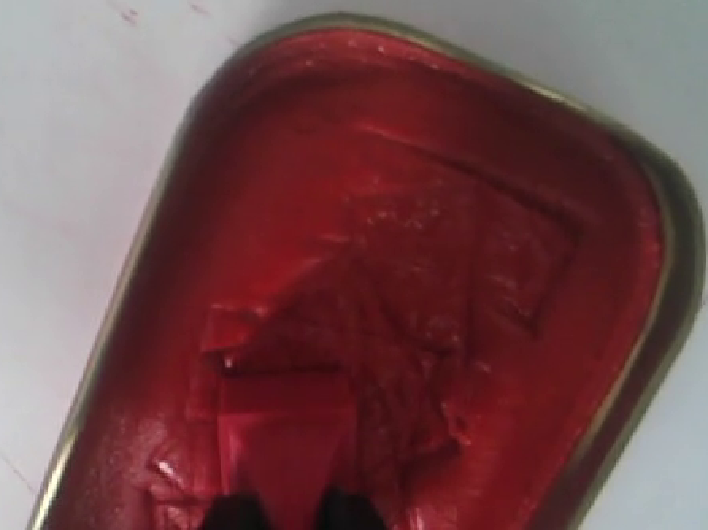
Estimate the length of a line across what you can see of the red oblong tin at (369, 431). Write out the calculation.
True size: about 9.3 cm
Opposite edges: (100, 328), (583, 513)
Size in the image = sqrt((583 - 100)^2 + (513 - 328)^2) = 517 px
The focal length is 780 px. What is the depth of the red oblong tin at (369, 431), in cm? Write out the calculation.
Depth = focal length * true size / size in the image = 780 * 9.3 / 517 = 14.0 cm
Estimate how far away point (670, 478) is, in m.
0.15
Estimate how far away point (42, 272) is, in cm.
13.2
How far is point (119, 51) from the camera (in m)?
0.12
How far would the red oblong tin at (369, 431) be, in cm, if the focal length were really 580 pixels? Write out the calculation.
Depth = focal length * true size / size in the image = 580 * 9.3 / 517 = 10.4 cm
